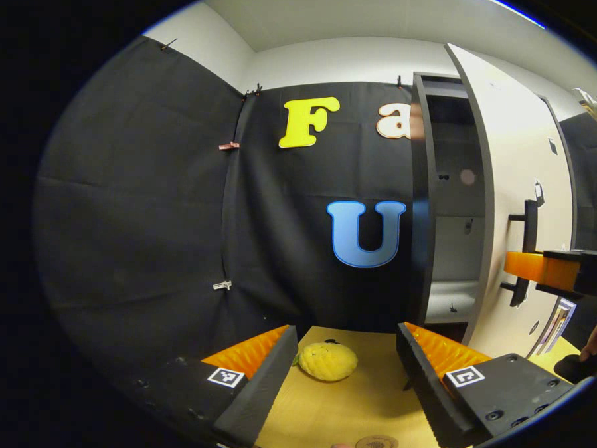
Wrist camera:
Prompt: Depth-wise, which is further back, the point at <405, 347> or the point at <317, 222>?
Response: the point at <317, 222>

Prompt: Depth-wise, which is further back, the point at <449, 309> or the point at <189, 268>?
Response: the point at <189, 268>

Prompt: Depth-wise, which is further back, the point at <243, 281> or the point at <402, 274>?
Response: the point at <243, 281>

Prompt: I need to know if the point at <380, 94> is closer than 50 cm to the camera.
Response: no

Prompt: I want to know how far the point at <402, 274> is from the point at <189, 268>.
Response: approximately 89.6 cm

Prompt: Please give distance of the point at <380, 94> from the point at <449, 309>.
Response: approximately 107.8 cm

